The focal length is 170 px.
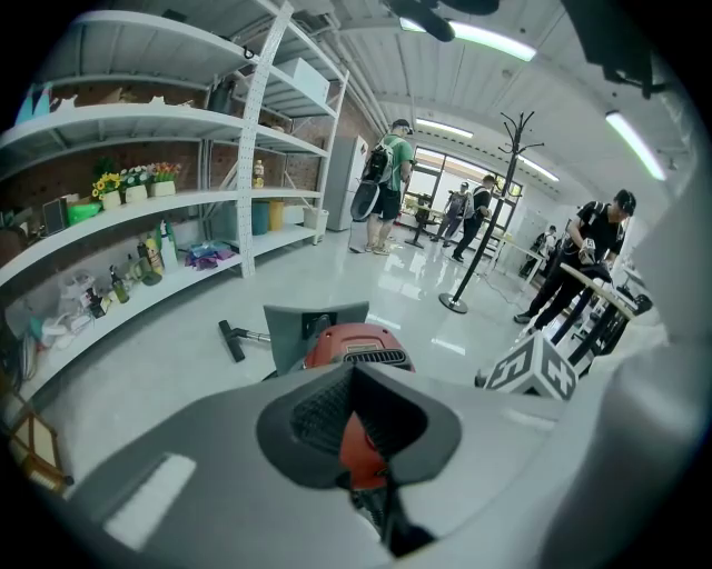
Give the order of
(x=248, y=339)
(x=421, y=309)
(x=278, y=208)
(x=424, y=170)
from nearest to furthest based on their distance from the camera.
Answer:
(x=248, y=339) → (x=421, y=309) → (x=278, y=208) → (x=424, y=170)

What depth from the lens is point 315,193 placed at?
151.9 cm

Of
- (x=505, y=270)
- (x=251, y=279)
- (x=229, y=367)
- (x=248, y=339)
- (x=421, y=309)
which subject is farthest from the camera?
(x=505, y=270)

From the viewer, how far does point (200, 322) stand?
0.666 m

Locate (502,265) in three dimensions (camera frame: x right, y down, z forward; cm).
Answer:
(419.5, -62.2, 391.4)

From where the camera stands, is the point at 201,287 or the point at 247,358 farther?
the point at 201,287

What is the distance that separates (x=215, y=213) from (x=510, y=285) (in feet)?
14.120

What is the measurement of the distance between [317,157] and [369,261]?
5.968 ft

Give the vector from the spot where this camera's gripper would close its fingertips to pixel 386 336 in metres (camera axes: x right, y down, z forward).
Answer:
(0.054, 0.046, 0.216)

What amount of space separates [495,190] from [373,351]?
6.095m

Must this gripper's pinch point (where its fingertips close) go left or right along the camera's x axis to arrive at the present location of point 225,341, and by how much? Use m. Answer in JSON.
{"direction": "left", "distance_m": 0.599}

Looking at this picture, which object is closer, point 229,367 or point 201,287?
point 229,367

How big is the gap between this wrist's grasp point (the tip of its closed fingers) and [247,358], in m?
0.718

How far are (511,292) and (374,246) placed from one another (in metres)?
2.340

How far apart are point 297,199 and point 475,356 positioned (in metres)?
2.634

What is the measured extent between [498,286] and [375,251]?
209.5 cm

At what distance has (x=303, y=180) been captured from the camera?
2071 millimetres

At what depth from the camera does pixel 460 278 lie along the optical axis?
2.023m

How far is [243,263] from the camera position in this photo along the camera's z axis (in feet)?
3.314

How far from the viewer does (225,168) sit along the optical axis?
3.469ft

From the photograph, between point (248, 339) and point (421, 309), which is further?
point (421, 309)

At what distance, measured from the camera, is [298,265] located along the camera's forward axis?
140.2cm

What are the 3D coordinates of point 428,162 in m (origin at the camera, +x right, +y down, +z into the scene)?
(2.085, -3.543, 3.945)

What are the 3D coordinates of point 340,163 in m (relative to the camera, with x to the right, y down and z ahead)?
(-0.206, -1.733, 2.059)

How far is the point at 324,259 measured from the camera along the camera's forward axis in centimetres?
160.4

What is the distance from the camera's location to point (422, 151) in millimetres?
3838

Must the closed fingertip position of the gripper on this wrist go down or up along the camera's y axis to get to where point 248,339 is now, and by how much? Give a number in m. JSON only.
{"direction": "down", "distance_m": 0.188}
